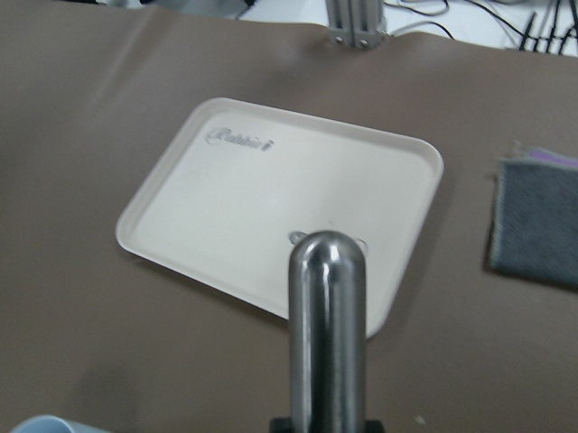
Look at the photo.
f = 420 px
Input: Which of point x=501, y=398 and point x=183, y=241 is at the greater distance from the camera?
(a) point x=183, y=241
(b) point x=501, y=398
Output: a
